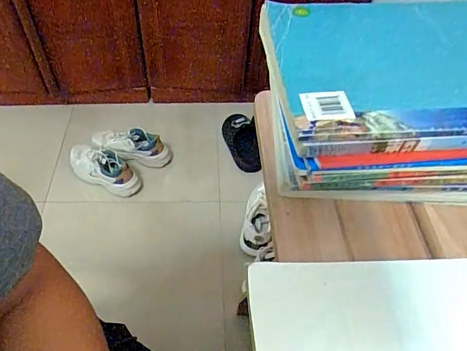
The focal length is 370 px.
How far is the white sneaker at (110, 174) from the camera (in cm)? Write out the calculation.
Edges: (69, 153), (142, 186)
Actual size parallel to the image plane ≈ 27.8 cm
Size in the image = √((142 - 69)² + (186 - 153)²) = 80 px
Distance = focal length × actual size / size in the image = 370 × 27.8 / 80 = 128.6 cm
